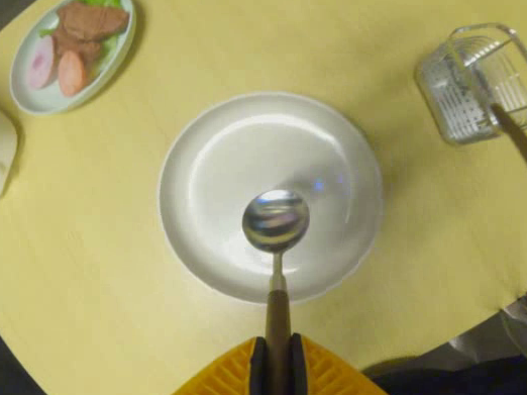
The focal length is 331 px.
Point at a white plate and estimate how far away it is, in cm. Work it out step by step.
Location: (227, 147)
Endpoints: (158, 197), (384, 197)
Size in pixels = 384 − 158 = 226 px
True size ≈ 21.0 cm
Distance = focal length × true size ÷ size in pixels = 331 × 21.0 ÷ 226 = 30.8 cm
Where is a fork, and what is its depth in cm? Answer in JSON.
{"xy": [525, 145], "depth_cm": 17.6}
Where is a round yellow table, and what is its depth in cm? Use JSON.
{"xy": [358, 15], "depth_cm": 29.7}
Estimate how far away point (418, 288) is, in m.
0.312
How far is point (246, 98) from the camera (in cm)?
28.4
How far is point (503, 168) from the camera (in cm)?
28.8
